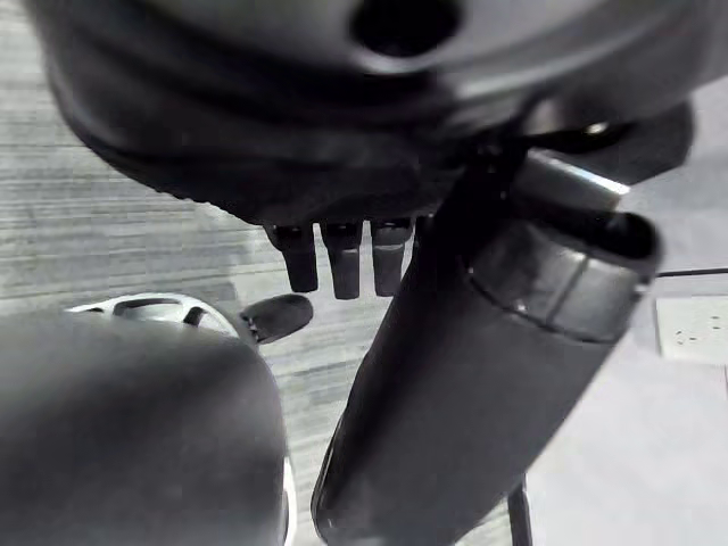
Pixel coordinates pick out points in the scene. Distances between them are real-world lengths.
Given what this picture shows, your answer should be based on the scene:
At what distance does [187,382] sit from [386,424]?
61mm

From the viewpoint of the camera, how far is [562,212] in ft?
0.162

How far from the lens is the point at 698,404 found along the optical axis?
1.463 ft

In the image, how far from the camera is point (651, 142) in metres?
0.053

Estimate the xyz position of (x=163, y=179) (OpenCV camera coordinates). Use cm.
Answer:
(-4.8, -2.4, 7.7)

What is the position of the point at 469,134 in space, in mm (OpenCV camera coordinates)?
(15, -26, 59)

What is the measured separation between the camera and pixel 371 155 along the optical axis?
0.220 feet

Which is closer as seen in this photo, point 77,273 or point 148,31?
point 148,31

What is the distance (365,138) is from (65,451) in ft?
0.299

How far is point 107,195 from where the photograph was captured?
50.2 cm

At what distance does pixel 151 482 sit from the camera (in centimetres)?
8.0

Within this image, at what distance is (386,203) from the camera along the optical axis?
90 millimetres

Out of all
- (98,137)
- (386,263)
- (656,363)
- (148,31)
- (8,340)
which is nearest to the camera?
(148,31)

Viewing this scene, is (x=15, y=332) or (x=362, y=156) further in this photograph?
(x=15, y=332)

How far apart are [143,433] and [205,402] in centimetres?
1.7

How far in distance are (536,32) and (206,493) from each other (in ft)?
0.385

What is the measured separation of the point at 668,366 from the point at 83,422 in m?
0.613

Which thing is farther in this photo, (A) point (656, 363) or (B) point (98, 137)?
(A) point (656, 363)

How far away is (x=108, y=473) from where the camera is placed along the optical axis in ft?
0.246

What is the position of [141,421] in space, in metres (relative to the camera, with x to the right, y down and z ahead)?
(-0.062, 0.035, 0.089)

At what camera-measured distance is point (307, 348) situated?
604mm

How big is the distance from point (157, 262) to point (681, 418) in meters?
0.777

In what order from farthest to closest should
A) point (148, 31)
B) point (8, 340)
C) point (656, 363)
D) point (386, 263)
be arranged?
1. point (656, 363)
2. point (386, 263)
3. point (8, 340)
4. point (148, 31)
